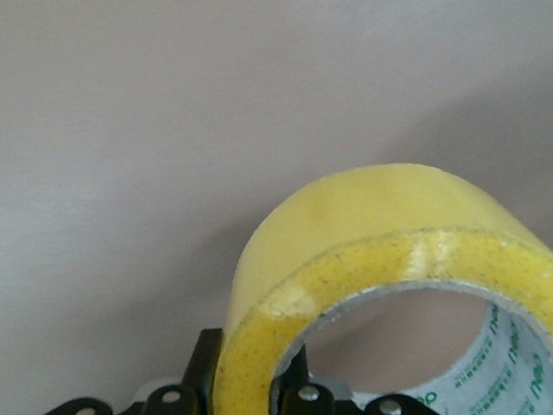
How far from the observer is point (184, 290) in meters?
0.307

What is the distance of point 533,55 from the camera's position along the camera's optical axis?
0.847 feet

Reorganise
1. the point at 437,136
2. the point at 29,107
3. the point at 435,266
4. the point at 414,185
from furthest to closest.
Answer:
the point at 29,107, the point at 437,136, the point at 414,185, the point at 435,266

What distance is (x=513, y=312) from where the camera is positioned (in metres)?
0.118

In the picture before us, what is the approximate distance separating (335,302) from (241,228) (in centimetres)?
18.3

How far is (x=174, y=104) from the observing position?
0.284m

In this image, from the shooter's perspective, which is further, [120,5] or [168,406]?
[120,5]

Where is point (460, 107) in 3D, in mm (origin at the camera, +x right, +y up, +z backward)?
(104, 57, -268)

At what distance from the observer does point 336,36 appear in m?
0.267

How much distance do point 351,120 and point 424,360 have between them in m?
0.154

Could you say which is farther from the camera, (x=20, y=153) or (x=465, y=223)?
(x=20, y=153)

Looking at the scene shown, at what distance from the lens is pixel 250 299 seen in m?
0.123

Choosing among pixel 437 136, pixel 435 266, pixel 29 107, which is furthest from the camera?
pixel 29 107

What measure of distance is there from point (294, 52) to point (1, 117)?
18.5 centimetres

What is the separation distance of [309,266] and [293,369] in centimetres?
3.7

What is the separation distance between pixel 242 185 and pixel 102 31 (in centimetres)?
12.2

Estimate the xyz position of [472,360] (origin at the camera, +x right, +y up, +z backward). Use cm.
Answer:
(7.1, -5.5, -17.5)

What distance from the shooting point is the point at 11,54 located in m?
0.287

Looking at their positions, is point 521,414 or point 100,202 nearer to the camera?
point 521,414

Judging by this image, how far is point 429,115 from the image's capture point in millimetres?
271

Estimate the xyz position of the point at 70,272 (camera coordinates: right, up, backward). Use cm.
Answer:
(-13.2, -4.1, -31.2)

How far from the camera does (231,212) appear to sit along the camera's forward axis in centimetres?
29.4

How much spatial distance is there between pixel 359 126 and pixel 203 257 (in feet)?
0.405
